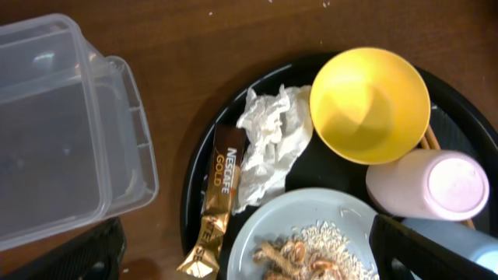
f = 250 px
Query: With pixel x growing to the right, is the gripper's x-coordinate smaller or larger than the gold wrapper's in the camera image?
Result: larger
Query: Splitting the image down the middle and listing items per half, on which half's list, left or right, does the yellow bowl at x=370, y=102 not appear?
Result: left
